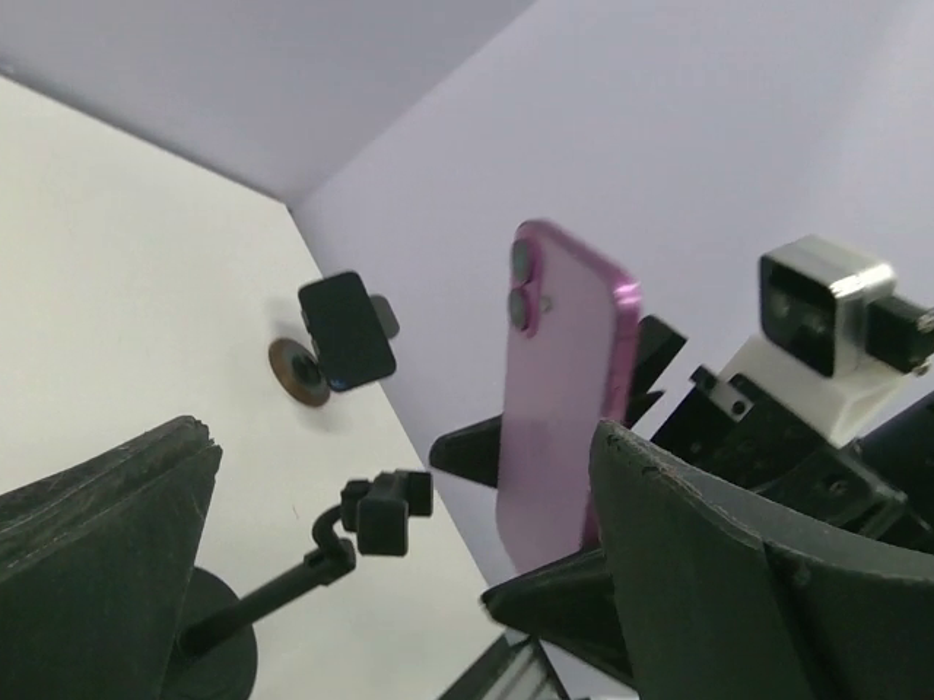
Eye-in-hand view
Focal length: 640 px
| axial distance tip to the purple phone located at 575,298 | 5 cm |
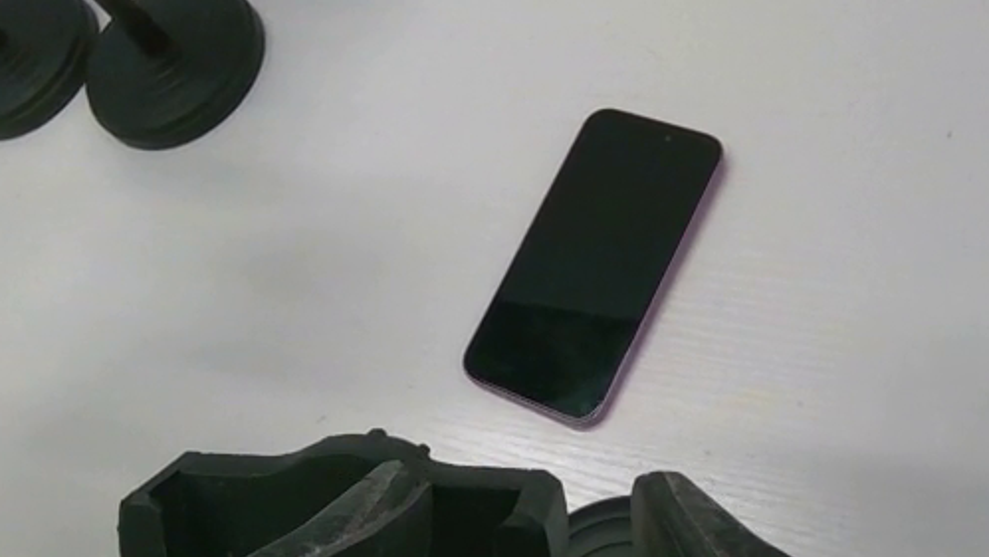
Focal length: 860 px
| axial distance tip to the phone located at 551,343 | 18 cm |
